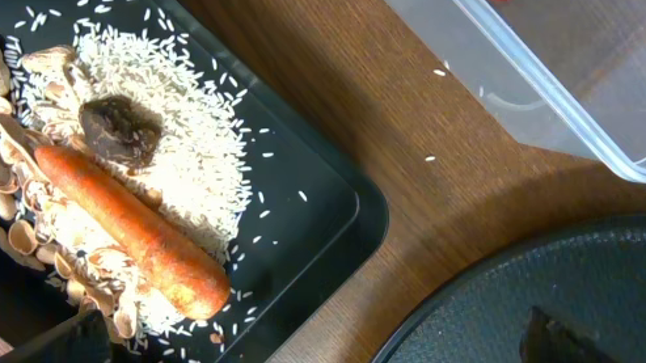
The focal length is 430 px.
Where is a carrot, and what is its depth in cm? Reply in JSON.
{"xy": [185, 275], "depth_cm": 22.2}
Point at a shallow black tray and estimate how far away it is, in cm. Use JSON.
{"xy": [630, 277], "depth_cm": 26.2}
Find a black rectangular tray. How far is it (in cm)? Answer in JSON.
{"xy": [323, 232], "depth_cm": 25.3}
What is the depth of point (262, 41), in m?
0.24
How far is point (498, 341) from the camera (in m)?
0.27
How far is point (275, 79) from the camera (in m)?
0.24
